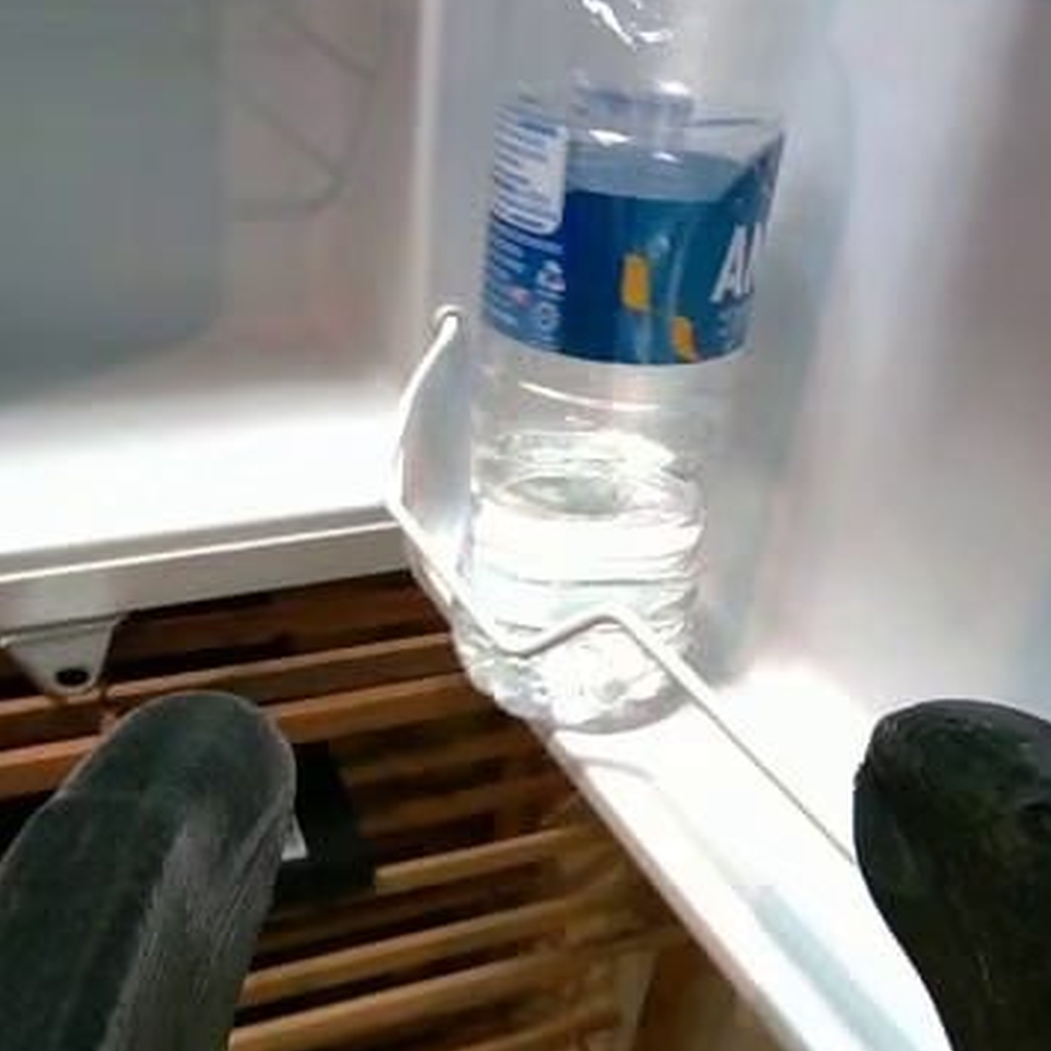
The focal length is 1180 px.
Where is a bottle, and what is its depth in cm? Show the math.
Position in the image: (638, 131)
Edges: (485, 268), (750, 297)
Apparent span = √((750 - 485)² + (297 - 268)²) = 267 px
True span ≈ 5.7 cm
Depth = focal length · true span / apparent span = 1180 · 5.7 / 267 = 25.2 cm
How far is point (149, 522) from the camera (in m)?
0.458
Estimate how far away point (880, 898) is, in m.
0.100
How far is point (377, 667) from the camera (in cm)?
45.4
